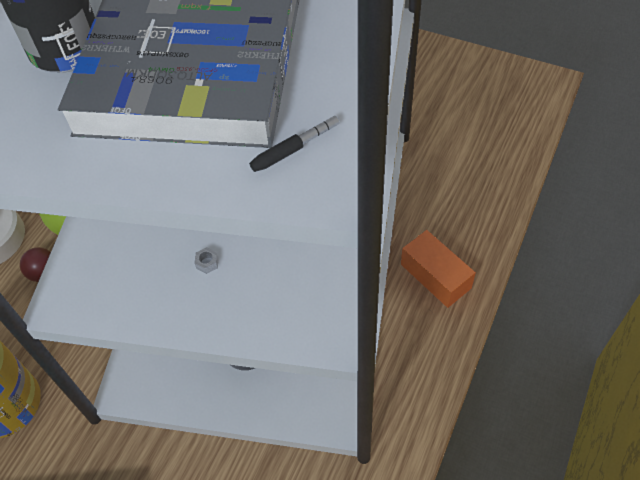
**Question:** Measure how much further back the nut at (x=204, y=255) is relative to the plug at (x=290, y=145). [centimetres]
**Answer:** 20.8 cm

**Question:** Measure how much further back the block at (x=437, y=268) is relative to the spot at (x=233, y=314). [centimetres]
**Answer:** 23.0 cm

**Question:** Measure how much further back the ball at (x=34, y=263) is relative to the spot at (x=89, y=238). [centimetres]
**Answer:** 20.6 cm

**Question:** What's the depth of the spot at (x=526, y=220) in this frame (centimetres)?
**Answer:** 94.3 cm

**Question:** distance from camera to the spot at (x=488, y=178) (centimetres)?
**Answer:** 98.2 cm

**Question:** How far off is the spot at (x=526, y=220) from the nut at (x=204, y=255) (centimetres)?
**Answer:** 46.4 cm

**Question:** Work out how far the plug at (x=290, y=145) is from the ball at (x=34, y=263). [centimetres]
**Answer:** 55.1 cm

